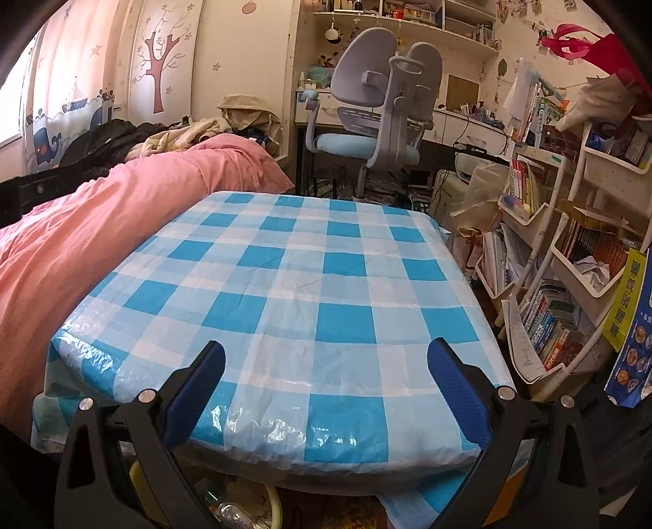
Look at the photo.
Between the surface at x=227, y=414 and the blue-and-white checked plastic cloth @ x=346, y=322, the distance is 14 cm.
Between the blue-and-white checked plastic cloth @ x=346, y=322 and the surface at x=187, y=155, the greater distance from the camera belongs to the surface at x=187, y=155.
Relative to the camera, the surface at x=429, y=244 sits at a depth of 39 cm.
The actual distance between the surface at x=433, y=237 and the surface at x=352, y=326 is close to 27 cm.
